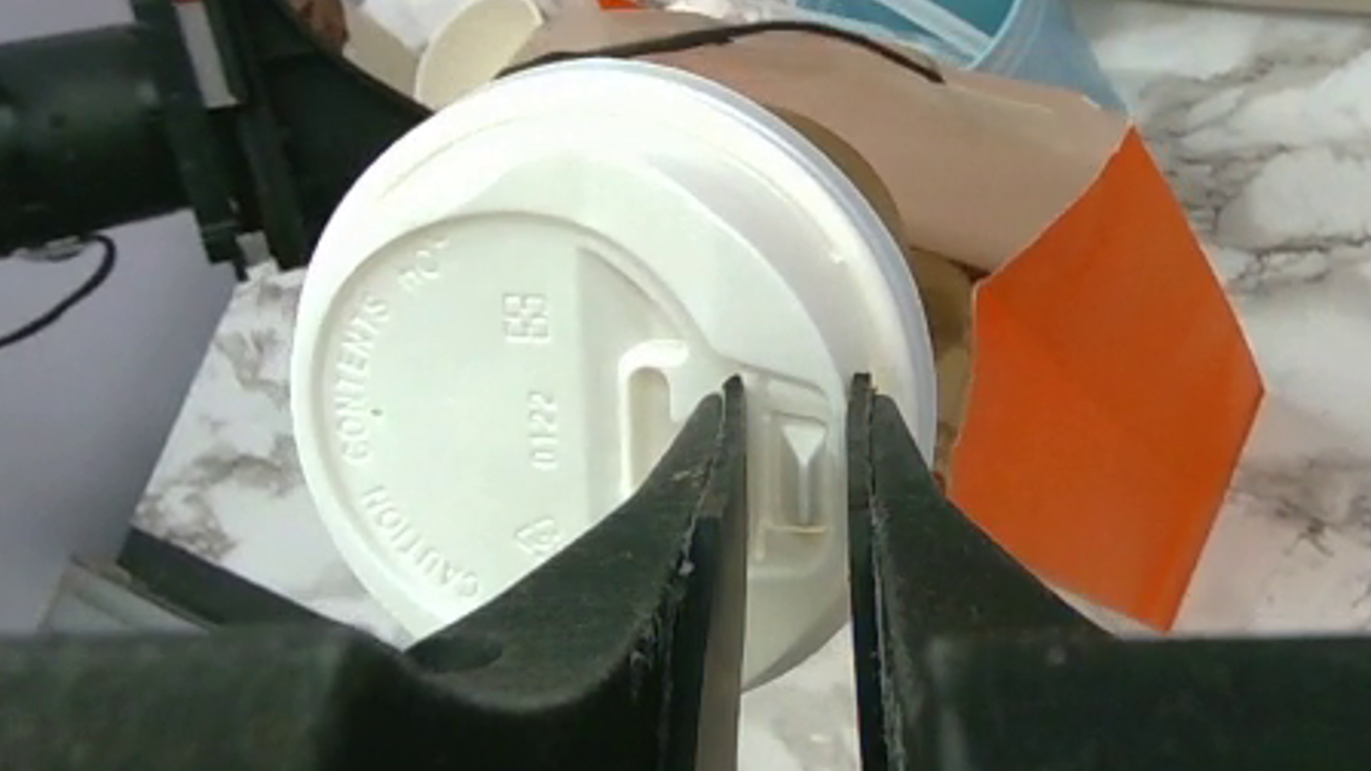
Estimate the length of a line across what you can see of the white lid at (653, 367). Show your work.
True size ≈ 8.4 cm
Edges: (298, 315), (934, 409)
Size in the image = √((934 − 298)² + (409 − 315)²) = 643 px
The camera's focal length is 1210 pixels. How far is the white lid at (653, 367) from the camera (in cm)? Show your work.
Distance = focal length × true size ÷ size in the image = 1210 × 8.4 ÷ 643 = 15.8 cm
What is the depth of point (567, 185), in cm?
14.4
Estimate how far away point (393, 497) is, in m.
0.16
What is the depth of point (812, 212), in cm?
14.7
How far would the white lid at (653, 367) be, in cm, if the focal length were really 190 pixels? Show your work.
Distance = focal length × true size ÷ size in the image = 190 × 8.4 ÷ 643 = 2.5 cm
